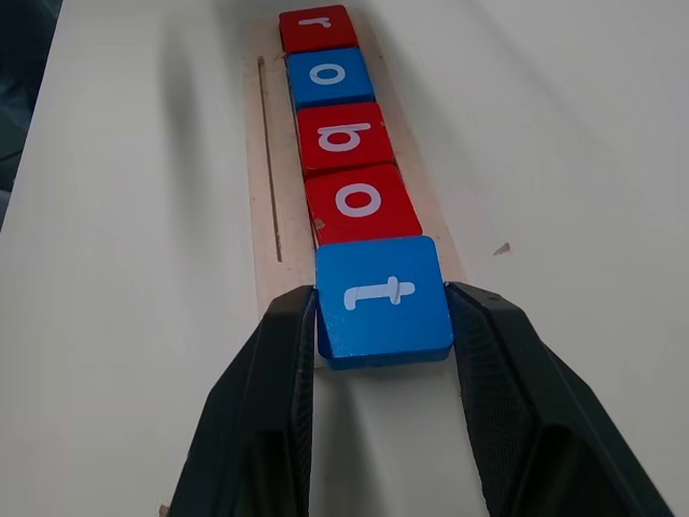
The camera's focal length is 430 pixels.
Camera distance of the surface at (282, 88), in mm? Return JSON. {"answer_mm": 174}
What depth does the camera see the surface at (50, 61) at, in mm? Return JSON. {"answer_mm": 197}
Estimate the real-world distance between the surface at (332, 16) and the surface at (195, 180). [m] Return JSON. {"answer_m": 0.10}
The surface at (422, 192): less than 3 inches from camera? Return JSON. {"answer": false}
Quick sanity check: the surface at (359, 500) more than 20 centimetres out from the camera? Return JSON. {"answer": false}
